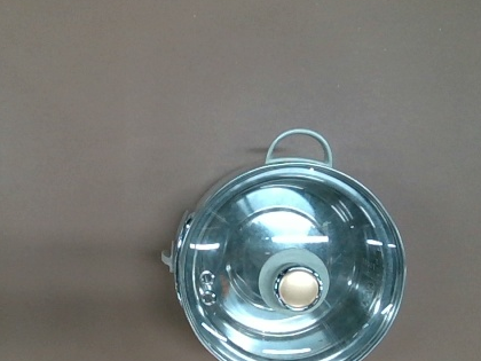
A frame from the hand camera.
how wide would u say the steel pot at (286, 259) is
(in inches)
around 9.4 in
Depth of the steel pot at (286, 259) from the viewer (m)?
around 0.435 m
